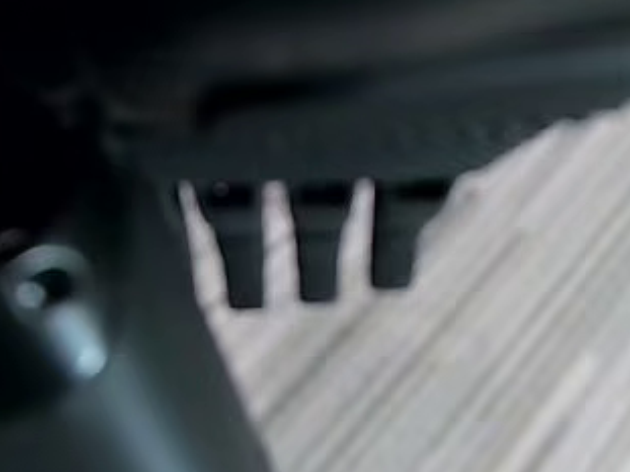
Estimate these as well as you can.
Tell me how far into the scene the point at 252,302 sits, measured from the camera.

13.1 cm

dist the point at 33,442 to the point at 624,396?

66.5 cm

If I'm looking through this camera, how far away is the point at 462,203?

65.8 cm

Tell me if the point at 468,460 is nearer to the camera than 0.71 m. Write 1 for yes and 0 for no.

1

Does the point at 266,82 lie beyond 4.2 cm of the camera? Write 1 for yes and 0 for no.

1

